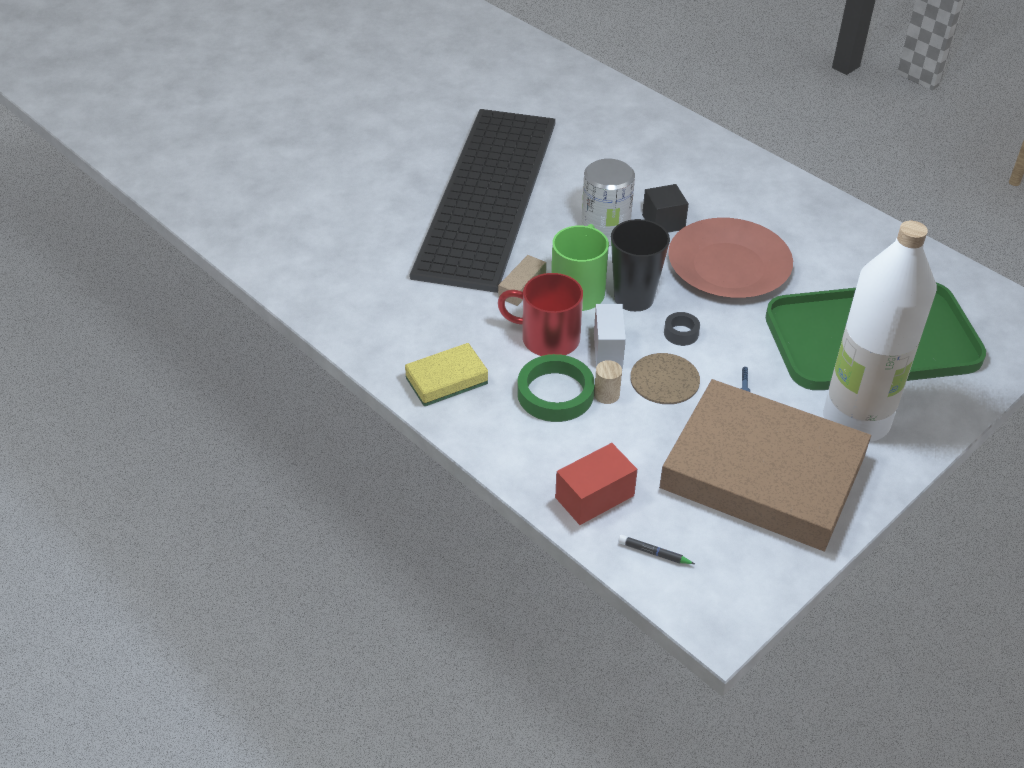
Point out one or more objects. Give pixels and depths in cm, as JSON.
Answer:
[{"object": "cup", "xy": [637, 270], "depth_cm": 169.5}, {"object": "pen", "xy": [653, 550], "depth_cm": 145.9}]

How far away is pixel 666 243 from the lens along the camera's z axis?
1706 millimetres

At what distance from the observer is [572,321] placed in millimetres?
1661

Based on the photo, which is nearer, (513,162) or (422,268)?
(422,268)

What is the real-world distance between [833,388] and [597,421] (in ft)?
0.99

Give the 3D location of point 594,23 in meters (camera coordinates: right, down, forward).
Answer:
(0.242, -1.059, 3.666)

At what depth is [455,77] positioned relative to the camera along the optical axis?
85.89 inches

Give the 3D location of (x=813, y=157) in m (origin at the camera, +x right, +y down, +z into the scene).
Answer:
(0.775, -0.582, 3.206)

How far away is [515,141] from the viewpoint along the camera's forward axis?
6.636 feet

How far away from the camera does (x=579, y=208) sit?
6.317 ft

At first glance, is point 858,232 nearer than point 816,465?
No

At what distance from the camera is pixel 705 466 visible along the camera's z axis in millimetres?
1507

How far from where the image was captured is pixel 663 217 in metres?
1.86

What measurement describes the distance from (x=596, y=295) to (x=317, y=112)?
65.9 centimetres

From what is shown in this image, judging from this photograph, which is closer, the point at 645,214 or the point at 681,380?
the point at 681,380

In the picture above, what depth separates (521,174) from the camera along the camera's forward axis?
77.05 inches

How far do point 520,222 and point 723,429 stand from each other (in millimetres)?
516

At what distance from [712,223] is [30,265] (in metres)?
1.74
